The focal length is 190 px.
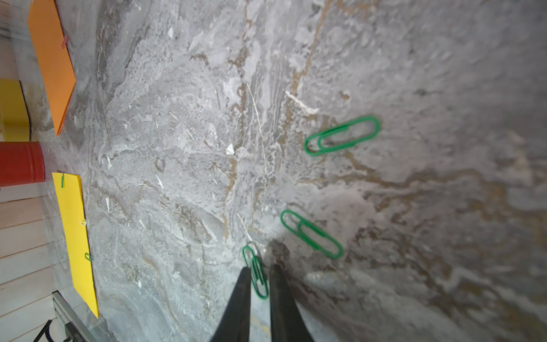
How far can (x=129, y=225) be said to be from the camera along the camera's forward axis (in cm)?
19.7

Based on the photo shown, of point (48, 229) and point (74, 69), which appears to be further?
point (48, 229)

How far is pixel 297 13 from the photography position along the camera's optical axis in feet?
0.257

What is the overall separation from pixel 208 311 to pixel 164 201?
83 millimetres

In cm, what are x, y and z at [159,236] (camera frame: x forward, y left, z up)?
(16.4, 8.8, -5.5)

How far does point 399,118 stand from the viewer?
0.208 ft

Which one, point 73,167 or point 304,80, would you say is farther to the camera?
point 73,167

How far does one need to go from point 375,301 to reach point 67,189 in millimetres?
455

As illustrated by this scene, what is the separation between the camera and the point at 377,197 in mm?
70

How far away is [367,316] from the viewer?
7.6 cm

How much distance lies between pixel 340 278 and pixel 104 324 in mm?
391

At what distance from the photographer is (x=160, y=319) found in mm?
180

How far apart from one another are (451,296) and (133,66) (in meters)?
0.226

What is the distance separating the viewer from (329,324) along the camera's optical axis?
8.5 centimetres

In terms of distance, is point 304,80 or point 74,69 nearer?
point 304,80

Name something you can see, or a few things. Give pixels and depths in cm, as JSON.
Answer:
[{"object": "table", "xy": [177, 148], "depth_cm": 13.6}, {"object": "green paperclip", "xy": [257, 274], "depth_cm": 10.6}]

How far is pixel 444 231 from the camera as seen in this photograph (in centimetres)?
6.0

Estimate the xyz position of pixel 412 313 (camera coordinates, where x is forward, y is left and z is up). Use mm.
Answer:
(67, -53, -48)
